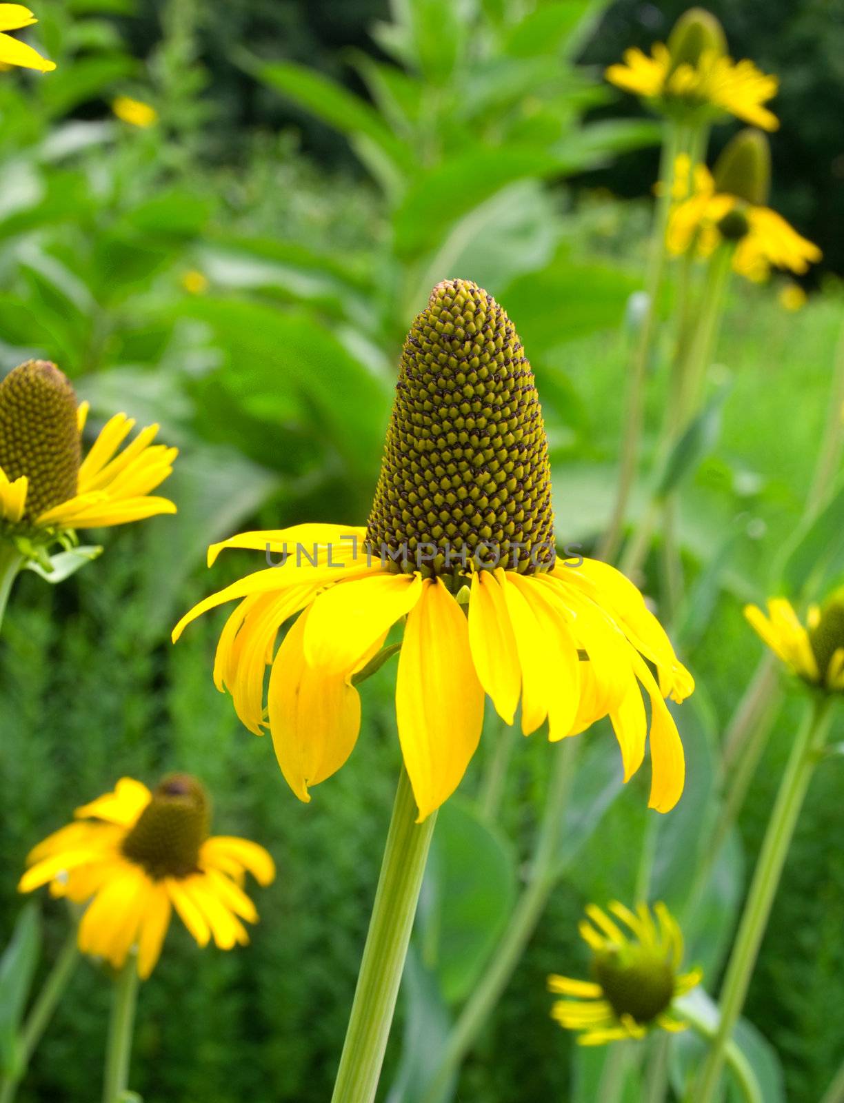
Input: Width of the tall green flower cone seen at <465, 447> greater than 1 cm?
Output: Yes
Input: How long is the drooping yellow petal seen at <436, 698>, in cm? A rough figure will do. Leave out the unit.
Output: 3
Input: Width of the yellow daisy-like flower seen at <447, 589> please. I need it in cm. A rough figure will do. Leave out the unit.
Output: 7
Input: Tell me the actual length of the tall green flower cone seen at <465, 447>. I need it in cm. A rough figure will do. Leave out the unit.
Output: 5
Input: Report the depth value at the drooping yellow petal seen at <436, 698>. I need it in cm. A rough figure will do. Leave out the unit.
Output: 24
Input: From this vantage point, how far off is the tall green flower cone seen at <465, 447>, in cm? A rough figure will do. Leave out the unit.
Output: 28
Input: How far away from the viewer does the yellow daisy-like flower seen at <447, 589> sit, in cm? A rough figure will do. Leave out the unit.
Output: 27
